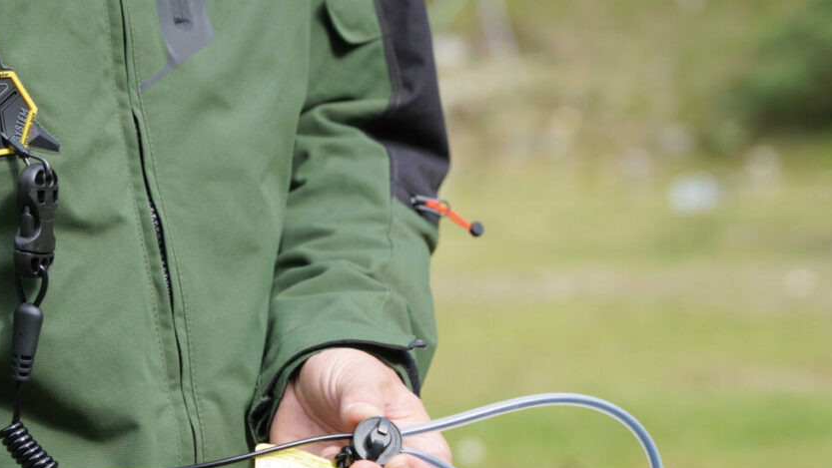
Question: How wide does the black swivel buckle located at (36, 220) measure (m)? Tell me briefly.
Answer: Maybe 0.02 m.

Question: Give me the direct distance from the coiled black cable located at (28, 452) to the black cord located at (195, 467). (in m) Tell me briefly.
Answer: ~0.09 m

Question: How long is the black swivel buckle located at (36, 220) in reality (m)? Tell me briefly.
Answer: Looks like 0.06 m.

